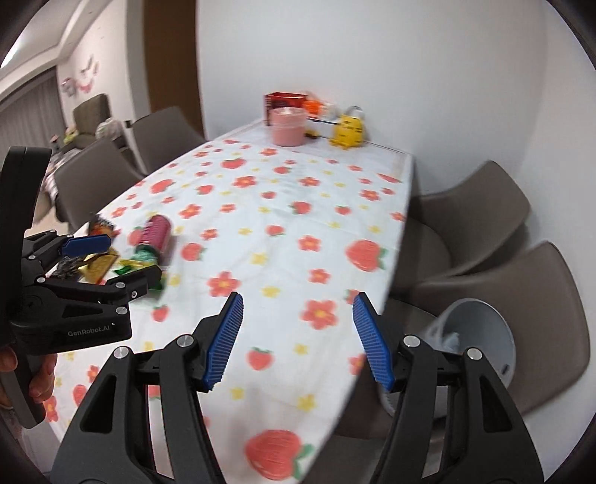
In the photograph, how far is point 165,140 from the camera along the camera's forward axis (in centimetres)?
104.8

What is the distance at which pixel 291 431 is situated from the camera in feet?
0.701

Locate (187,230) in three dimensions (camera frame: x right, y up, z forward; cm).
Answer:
(-24.5, 2.0, 46.7)

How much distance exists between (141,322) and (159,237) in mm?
165

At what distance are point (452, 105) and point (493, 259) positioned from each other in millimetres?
612

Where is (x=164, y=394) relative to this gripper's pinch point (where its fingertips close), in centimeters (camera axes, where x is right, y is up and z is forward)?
(-4.0, -0.8, -8.3)

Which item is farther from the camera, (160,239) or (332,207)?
(332,207)

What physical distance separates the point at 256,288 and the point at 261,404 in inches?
7.45

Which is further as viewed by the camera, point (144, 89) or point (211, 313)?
point (144, 89)

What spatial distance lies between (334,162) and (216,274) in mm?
532

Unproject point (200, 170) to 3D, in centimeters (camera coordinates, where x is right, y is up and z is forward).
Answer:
(-31.2, 22.0, 66.6)

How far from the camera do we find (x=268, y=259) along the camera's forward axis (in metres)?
0.421

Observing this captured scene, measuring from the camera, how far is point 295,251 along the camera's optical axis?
437 mm

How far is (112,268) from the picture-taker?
377 millimetres

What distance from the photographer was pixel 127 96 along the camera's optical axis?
1.424 meters

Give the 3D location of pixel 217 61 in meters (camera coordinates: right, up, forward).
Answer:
(-0.452, 1.004, 0.945)

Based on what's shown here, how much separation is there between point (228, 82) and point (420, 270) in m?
1.337

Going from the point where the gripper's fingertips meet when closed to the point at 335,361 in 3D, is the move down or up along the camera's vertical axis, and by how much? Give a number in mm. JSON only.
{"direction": "down", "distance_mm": 137}

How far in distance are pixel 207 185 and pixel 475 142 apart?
1.030 meters

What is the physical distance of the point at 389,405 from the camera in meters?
0.422

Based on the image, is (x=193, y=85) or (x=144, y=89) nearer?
(x=144, y=89)

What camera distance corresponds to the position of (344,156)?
763 mm

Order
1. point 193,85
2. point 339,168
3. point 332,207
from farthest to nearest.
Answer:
point 193,85
point 339,168
point 332,207

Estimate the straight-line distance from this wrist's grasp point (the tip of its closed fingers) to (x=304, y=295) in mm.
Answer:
245

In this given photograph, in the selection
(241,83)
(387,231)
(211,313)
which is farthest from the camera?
(241,83)

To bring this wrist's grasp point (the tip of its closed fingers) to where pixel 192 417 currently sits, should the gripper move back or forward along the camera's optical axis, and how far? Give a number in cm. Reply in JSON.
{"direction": "back", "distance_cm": 8.8}

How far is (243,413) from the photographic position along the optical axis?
228 mm
